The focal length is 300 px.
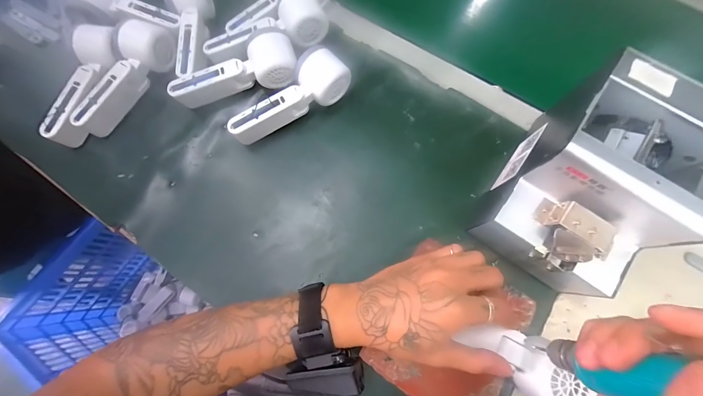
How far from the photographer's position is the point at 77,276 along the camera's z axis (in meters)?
0.706

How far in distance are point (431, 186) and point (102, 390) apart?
0.378 meters

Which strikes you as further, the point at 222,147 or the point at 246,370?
the point at 222,147

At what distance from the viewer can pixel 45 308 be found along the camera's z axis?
678mm

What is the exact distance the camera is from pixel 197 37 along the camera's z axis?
0.397 metres

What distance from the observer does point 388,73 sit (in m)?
0.417

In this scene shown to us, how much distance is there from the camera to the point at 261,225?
36.7cm

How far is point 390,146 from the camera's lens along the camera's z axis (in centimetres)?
39.5

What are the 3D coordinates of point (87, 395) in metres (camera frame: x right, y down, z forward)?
(-0.208, 0.156, 0.234)

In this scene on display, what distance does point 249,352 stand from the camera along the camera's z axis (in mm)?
262

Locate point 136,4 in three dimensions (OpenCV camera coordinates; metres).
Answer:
(-0.291, -0.263, 0.402)

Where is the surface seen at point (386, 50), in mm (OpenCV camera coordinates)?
(50, -211, 426)

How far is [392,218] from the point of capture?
1.205 feet

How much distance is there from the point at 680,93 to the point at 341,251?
1.123 feet

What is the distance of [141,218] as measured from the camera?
0.366 metres

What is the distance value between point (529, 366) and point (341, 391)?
17.3 centimetres

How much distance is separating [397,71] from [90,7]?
15.88 inches

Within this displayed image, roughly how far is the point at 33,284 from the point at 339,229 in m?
0.726

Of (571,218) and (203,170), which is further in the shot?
(203,170)

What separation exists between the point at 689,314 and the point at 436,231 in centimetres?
22.4
